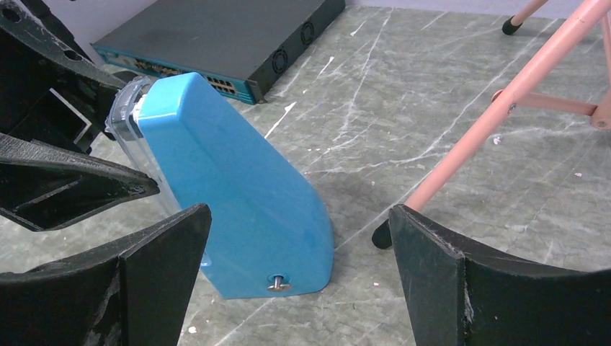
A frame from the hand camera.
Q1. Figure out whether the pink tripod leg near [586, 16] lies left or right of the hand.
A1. Right.

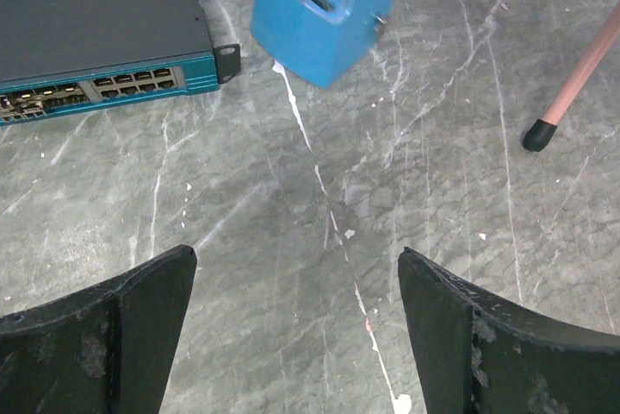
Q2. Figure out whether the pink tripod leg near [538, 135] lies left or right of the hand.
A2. Right.

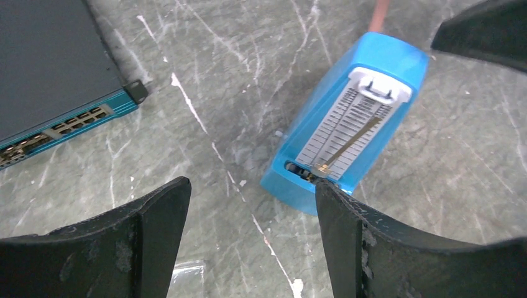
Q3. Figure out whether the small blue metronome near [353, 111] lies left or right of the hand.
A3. Right.

